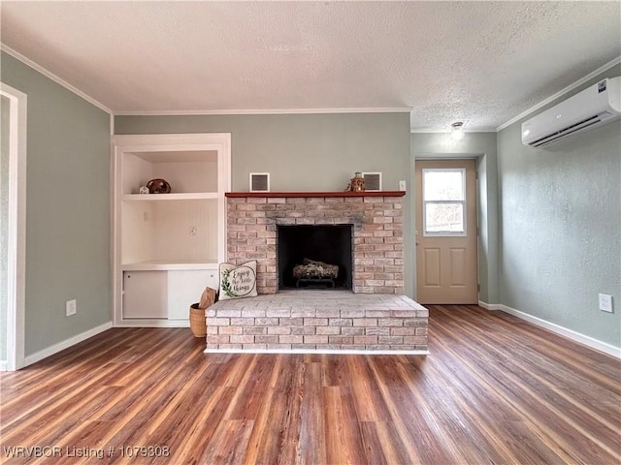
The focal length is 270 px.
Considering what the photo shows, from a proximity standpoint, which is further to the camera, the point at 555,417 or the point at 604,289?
the point at 604,289

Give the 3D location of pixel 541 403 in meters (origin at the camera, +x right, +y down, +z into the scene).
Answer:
(1.27, 0.94, 1.47)

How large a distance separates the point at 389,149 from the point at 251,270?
1841mm

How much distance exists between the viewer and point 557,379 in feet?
5.64

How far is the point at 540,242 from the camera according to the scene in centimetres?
273

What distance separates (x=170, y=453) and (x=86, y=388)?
3.03 feet

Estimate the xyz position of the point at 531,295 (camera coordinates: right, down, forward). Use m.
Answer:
(2.35, 0.68, 2.87)

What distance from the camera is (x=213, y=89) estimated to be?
2340 millimetres

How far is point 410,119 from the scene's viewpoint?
9.82 ft

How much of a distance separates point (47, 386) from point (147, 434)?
0.97m

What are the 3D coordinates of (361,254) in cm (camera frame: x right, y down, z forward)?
(50, 22, 266)

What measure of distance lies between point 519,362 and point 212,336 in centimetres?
232

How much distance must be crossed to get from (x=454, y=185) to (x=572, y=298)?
1.76m

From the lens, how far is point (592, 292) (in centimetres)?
224

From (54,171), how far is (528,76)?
12.6ft

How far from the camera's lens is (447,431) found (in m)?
1.25

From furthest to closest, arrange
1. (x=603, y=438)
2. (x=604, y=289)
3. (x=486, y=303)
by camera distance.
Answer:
1. (x=486, y=303)
2. (x=604, y=289)
3. (x=603, y=438)

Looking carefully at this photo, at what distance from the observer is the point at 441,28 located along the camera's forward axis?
1.63 metres

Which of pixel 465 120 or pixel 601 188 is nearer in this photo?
pixel 601 188

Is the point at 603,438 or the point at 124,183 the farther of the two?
the point at 124,183

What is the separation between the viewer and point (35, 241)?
197cm

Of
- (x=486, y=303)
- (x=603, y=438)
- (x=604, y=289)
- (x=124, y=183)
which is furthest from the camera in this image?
(x=486, y=303)

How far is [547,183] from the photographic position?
8.71ft
